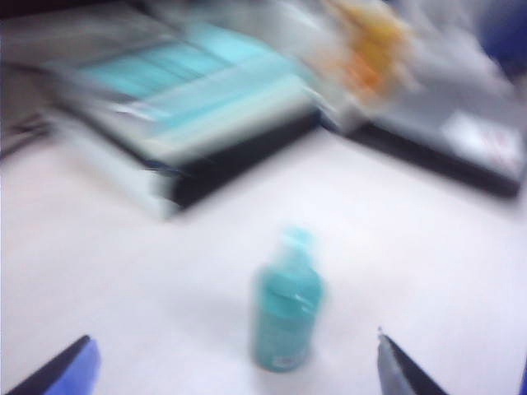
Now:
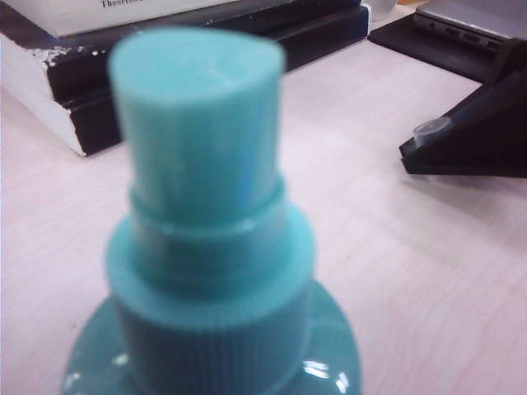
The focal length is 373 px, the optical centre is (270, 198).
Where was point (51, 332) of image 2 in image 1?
[192, 304]
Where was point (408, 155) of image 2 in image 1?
moved
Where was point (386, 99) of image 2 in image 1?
[343, 181]
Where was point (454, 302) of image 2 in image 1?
[362, 291]
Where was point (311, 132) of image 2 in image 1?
[299, 205]
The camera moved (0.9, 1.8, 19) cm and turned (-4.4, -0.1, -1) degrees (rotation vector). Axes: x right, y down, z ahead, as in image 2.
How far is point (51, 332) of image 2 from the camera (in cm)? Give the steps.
Same point in image 1: (192, 304)
Lens distortion: small
Without the rotation = (192, 304) rotated by (4.4, 0.1, 1) degrees = (193, 272)
Parallax in x = 193 − 51 = 142 px
Pixels from centre = 193 − 270 = -77 px
Depth = (focal length × move right − pixels from centre × move ahead) ÷ parallax = (373 × 0.9 − (-77) × 19) ÷ 142 = (335.7 − (-1463)) ÷ 142 = 1798.7 ÷ 142 = 12.7 cm
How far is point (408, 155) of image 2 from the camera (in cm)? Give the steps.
Same point in image 1: it moved, so can't triangulate
Depth ≈ 20.1 cm
